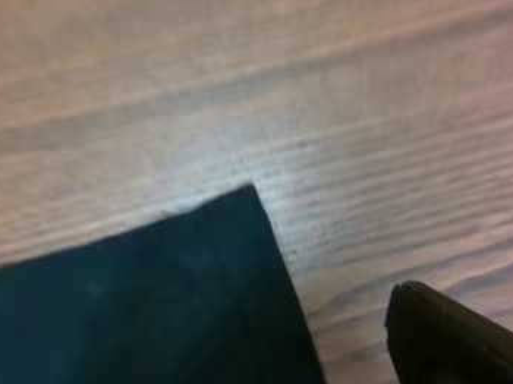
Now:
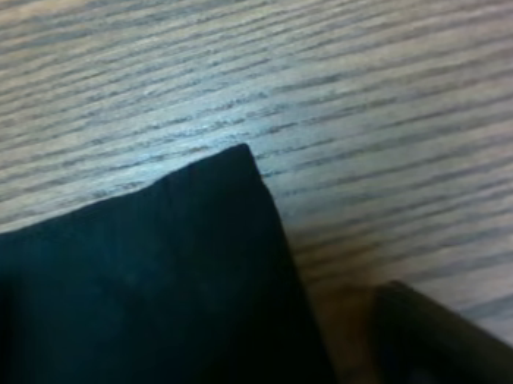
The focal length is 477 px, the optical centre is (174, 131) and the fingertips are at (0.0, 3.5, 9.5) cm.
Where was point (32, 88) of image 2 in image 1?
[122, 150]
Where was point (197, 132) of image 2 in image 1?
[223, 176]
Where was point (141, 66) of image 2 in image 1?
[189, 138]
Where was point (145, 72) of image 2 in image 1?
[191, 141]
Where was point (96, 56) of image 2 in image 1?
[161, 131]
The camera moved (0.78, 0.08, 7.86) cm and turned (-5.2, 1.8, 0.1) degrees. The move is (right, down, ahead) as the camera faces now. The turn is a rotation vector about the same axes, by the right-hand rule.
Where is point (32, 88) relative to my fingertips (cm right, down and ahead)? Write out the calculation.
Same point in image 1: (122, 150)
Lens distortion: small
With the camera's turn undone = (122, 150) rotated by (5.2, -1.8, -0.1) degrees = (107, 107)
Shift in x = 107 - 32 = 75 px
Pixels from centre = 107 - 174 = -67 px
Depth = (focal length * move right - pixels from centre * move ahead) / shift = (477 * 0.78 - (-67) * 7.86) / 75 = (372.06 - (-526.62)) / 75 = 898.68 / 75 = 12.0 cm
Right of the camera = (x - centre x) * depth / focal length = (32 - 174) * 12.0 / 477 = -3.6 cm
Down from the camera = (y - centre y) * depth / focal length = (88 - 131) * 12.0 / 477 = -1.1 cm
Offset = (right, down, depth) - fingertips = (-3.6, -1.1, 12.0) - (0.0, 3.5, 9.5) = (-3.6, -4.6, 2.5) cm
Between the fingers? no
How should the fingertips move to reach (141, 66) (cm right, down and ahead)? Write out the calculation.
Same point in image 1: (189, 138)
Lens distortion: small
With the camera's turn undone = (189, 138) rotated by (5.2, -1.8, -0.1) degrees = (174, 95)
Shift in x = 174 - 141 = 33 px
Pixels from centre = 174 - 174 = 0 px
Depth = (focal length * move right - pixels from centre * move ahead) / shift = (477 * 0.78 - 0 * 7.86) / 33 = (372.06 - 0) / 33 = 372.06 / 33 = 11.3 cm
Right of the camera = (x - centre x) * depth / focal length = (141 - 174) * 11.3 / 477 = -0.8 cm
Down from the camera = (y - centre y) * depth / focal length = (66 - 131) * 11.3 / 477 = -1.5 cm
Offset = (right, down, depth) - fingertips = (-0.8, -1.5, 11.3) - (0.0, 3.5, 9.5) = (-0.8, -5.0, 1.8) cm
Between the fingers? no
